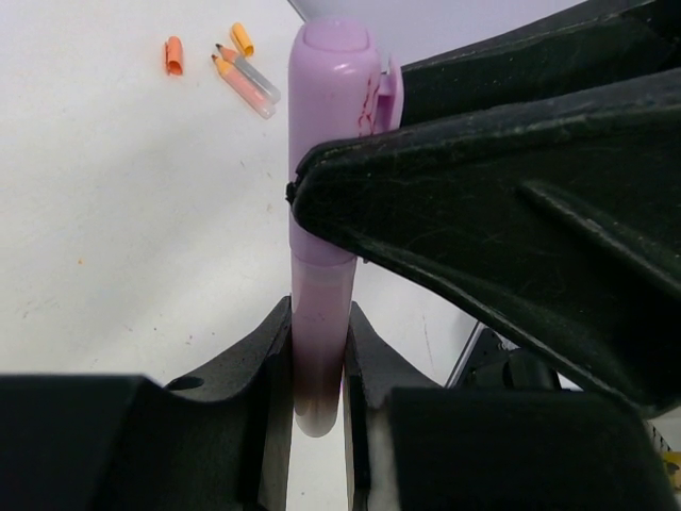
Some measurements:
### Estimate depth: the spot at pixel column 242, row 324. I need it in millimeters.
It's about 441 mm away.

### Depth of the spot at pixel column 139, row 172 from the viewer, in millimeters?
Estimated at 433 mm.

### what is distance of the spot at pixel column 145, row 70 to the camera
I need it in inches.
It's about 18.8 in away.

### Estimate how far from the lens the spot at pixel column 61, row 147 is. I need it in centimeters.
Around 39.7 cm.

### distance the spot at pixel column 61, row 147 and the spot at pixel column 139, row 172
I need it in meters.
My estimate is 0.072 m.

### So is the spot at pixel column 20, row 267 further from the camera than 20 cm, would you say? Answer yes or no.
yes

